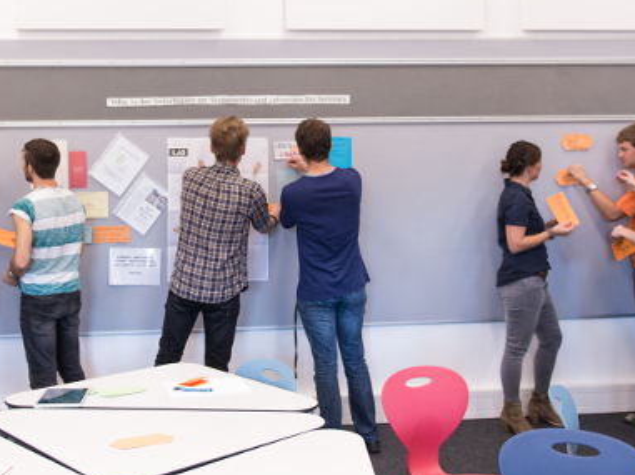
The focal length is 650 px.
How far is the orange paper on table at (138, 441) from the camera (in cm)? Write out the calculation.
Endpoints: (111, 446), (173, 436)
Physical size ≈ 17.7 cm
Size in pixels = sqrt((173 - 111)^2 + (446 - 436)^2) = 63 px
Distance = focal length * physical size / size in pixels = 650 * 17.7 / 63 = 182.6 cm
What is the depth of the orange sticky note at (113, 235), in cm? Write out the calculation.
Endpoints: (93, 234), (130, 233)
Physical size ≈ 20.6 cm
Size in pixels = sqrt((130 - 93)^2 + (234 - 233)^2) = 37 px
Distance = focal length * physical size / size in pixels = 650 * 20.6 / 37 = 361.9 cm
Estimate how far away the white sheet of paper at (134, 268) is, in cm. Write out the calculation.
Endpoints: (108, 266), (160, 266)
Physical size ≈ 28.2 cm
Size in pixels = 160 - 108 = 52 px
Distance = focal length * physical size / size in pixels = 650 * 28.2 / 52 = 352.5 cm
